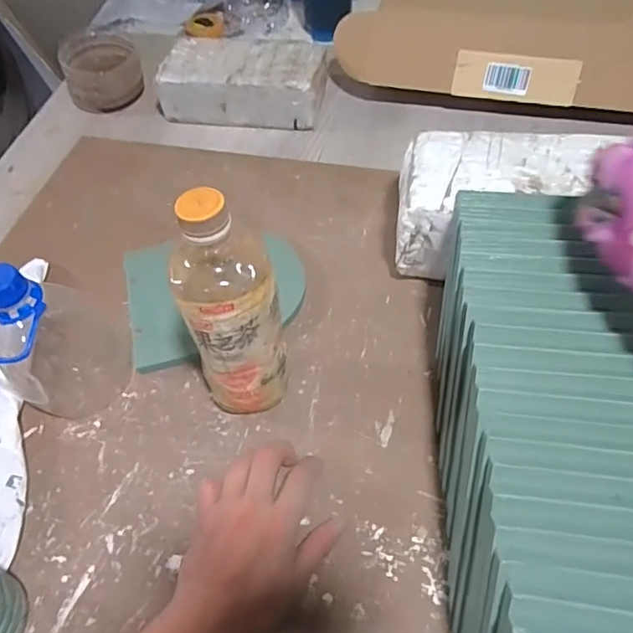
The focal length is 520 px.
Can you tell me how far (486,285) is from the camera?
1.232 feet

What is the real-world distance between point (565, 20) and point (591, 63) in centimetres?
6.0

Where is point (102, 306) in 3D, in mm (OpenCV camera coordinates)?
(-219, -10, 530)

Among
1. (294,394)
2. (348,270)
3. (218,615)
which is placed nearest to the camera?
(218,615)

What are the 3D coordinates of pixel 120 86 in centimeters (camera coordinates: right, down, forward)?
(-26.0, -30.3, 70.0)

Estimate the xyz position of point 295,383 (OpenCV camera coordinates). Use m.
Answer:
(-0.018, 0.059, 0.462)

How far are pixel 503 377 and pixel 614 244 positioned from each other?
101 mm

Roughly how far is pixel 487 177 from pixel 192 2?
70.0 centimetres

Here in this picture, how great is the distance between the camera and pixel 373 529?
38.7cm

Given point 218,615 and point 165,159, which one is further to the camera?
point 165,159

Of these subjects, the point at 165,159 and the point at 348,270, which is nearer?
the point at 348,270

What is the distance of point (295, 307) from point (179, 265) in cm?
18.6

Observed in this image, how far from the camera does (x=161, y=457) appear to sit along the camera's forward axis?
42.5cm

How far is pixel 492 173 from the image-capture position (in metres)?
0.451

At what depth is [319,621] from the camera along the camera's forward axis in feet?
1.149

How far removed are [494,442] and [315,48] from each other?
560 mm

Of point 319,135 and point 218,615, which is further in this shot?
point 319,135

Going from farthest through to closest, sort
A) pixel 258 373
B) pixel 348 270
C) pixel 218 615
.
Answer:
pixel 348 270, pixel 258 373, pixel 218 615

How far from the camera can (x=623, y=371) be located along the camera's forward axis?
1.092 ft

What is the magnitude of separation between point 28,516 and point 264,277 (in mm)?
275

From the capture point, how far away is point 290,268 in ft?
1.739

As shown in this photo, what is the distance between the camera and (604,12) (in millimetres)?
626

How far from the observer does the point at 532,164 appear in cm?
45.8
